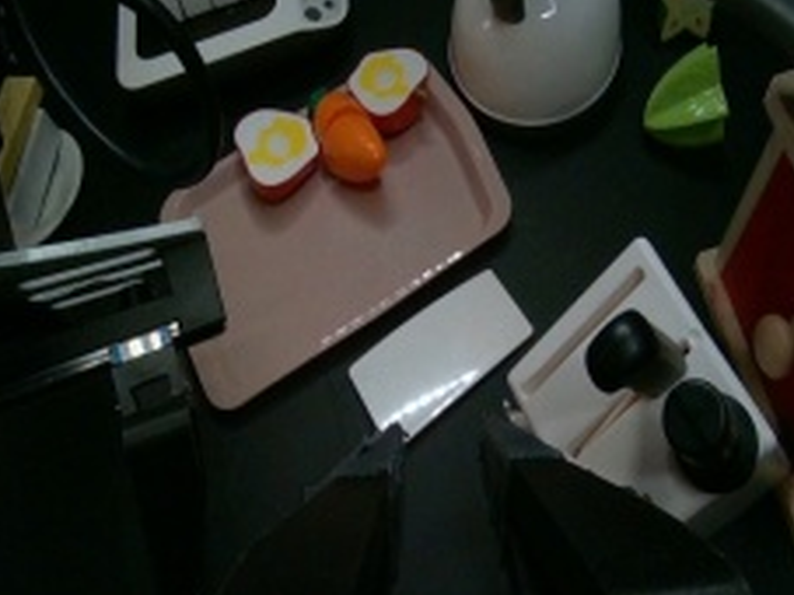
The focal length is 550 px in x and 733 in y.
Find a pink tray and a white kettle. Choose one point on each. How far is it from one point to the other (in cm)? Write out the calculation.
Pink tray: at (281, 267), depth: about 36.9 cm
White kettle: at (550, 22), depth: about 35.0 cm
Gap across the image: about 21.1 cm
Depth gap = 36.9 - 35.0 = 1.9 cm
Distance = sqrt(gap across the image^2 + depth gap^2) = sqrt(21.1^2 + 1.9^2) = 21.2 cm
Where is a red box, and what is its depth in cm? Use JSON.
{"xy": [792, 320], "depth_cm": 26.3}
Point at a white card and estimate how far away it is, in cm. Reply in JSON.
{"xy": [445, 355], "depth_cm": 33.4}
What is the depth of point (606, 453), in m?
0.20
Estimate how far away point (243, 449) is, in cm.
32.7
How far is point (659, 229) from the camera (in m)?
0.36
